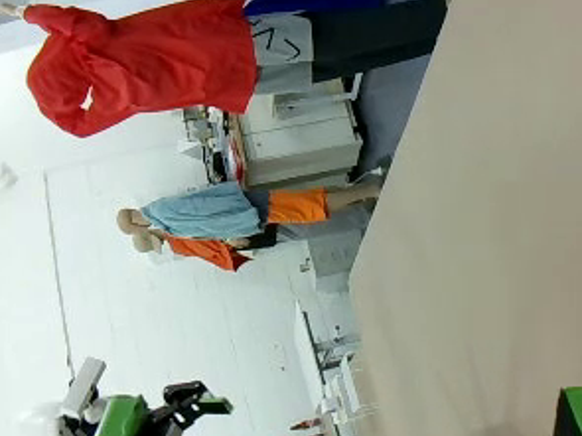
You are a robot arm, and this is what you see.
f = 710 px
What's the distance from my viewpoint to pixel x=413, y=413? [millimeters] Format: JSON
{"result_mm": 999}
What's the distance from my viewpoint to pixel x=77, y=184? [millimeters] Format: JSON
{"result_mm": 5075}
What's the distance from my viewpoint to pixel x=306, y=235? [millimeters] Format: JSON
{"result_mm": 4958}
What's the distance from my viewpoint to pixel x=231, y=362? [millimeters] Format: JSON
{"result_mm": 4853}
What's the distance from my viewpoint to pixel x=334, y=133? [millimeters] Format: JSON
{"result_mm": 4371}
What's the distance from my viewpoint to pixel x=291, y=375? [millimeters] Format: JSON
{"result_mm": 4879}
